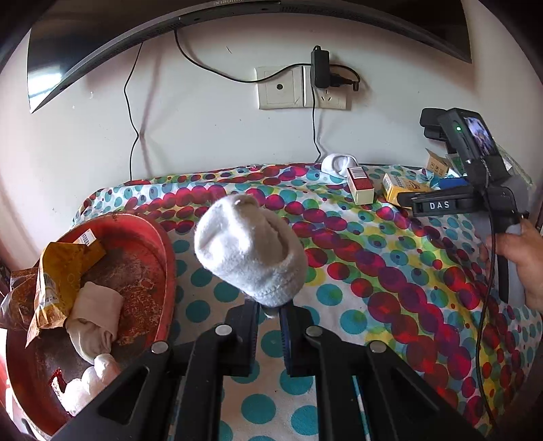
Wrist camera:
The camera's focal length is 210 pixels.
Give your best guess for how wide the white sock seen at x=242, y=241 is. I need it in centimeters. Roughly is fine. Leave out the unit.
4
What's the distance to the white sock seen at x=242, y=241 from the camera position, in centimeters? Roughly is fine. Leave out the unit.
8
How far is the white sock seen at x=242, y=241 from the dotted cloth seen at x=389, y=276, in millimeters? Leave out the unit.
181
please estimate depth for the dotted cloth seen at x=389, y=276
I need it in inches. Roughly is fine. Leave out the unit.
7
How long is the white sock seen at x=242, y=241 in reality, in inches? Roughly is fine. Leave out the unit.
2
